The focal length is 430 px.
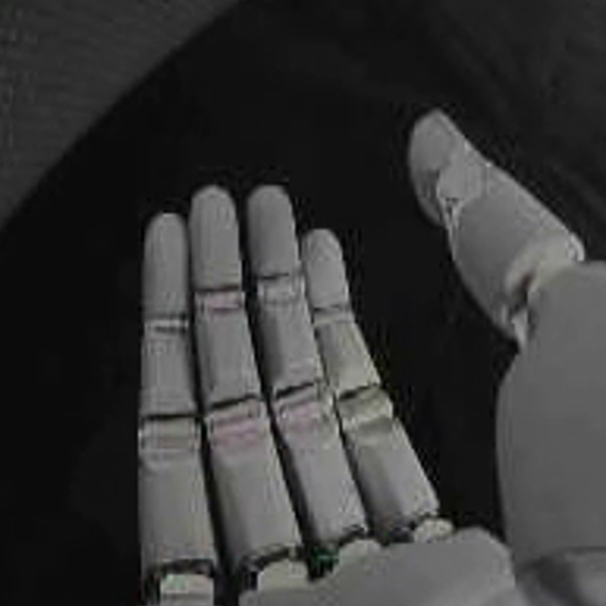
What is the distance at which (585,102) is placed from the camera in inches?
37.77

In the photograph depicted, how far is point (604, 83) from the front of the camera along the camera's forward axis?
1004 mm

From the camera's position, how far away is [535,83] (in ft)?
3.09

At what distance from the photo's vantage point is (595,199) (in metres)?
0.86

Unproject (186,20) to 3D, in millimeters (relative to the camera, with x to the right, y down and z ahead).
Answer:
(-109, -184, 332)

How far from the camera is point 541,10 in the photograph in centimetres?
104.5

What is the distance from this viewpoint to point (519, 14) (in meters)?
1.01

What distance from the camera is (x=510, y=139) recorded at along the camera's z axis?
870 mm

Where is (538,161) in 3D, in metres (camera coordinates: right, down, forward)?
(0.543, -0.276, 0.866)

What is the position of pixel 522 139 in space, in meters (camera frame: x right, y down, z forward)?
(0.506, -0.319, 0.876)

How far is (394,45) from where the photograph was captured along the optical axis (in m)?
0.89

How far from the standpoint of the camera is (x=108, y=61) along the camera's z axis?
11.22 inches
